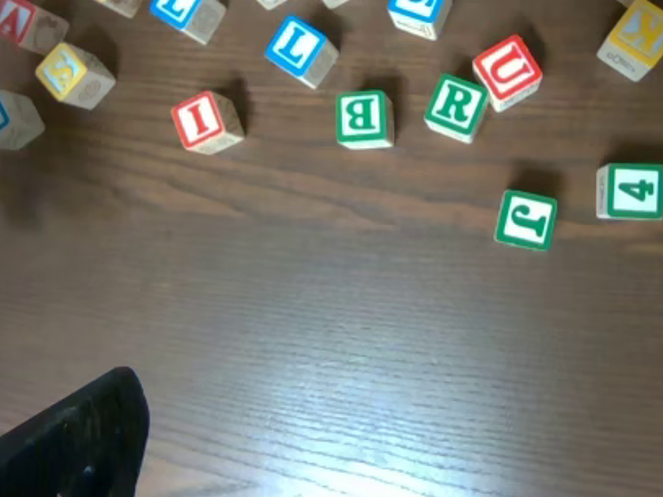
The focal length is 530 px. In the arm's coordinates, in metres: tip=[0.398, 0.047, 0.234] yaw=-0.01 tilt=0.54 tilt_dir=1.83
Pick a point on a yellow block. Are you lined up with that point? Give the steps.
Yellow block: pixel (645, 33)
Spot straight below the gripper: (457, 290)
Gap right in the picture: about 0.107 m
Gap up in the picture: about 0.146 m
Picture right, in the arm's axes = (cos(yaw), sin(yaw)) = (cos(-0.01), sin(-0.01)) = (1.000, -0.010)
Picture up, in the arm's axes = (-sin(yaw), cos(yaw)) = (0.010, 1.000)
Move = gap right * picture right + gap up * picture up = 0.107 * (1.000, -0.010) + 0.146 * (0.010, 1.000) = (0.108, 0.145) m
Target = tip + move = (0.398, 0.047) + (0.108, 0.145) = (0.506, 0.192) m
Length of the move = sqrt(0.108^2 + 0.145^2) = 0.181 m
Lined up (within 0.02 m)? 0.181 >= 0.02, so no
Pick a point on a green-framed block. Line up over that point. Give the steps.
Green-framed block: pixel (528, 211)
Spot straight below the gripper: (457, 290)
Gap right in the picture: about 0.042 m
Gap up in the picture: about 0.048 m
Picture right, in the arm's axes = (cos(yaw), sin(yaw)) = (cos(-0.01), sin(-0.01)) = (1.000, -0.010)
Picture up, in the arm's axes = (-sin(yaw), cos(yaw)) = (0.010, 1.000)
Move = gap right * picture right + gap up * picture up = 0.042 * (1.000, -0.010) + 0.048 * (0.010, 1.000) = (0.042, 0.048) m
Target = tip + move = (0.398, 0.047) + (0.042, 0.048) = (0.440, 0.095) m
Length of the move = sqrt(0.042^2 + 0.048^2) = 0.064 m
Lined up before the move (within 0.02 m)? 0.064 >= 0.02, so no
